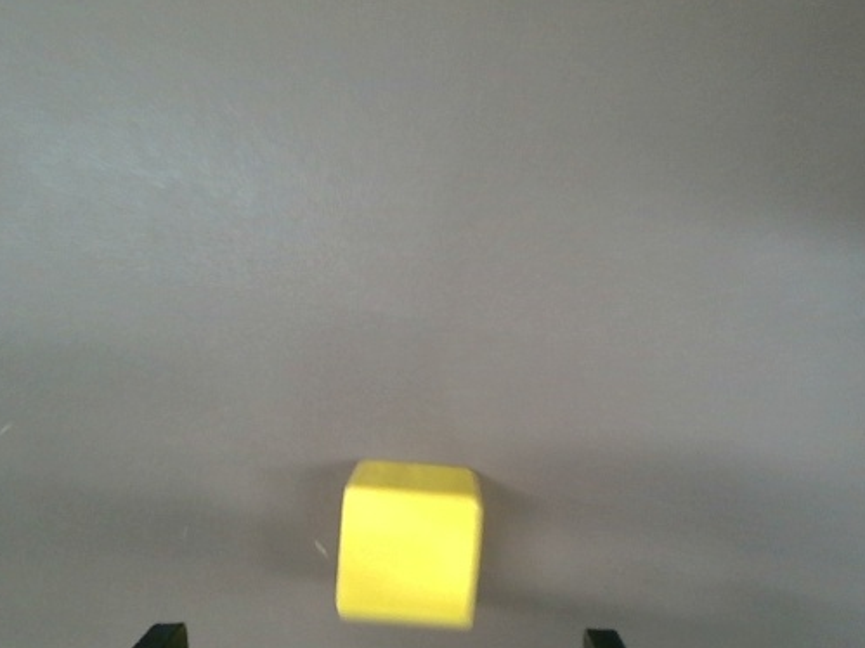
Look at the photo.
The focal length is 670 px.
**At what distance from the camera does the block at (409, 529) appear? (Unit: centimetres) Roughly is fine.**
24 cm

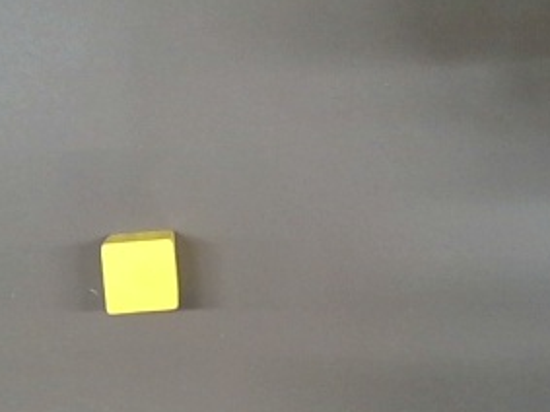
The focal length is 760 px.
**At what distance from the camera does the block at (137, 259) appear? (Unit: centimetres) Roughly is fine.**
51 cm

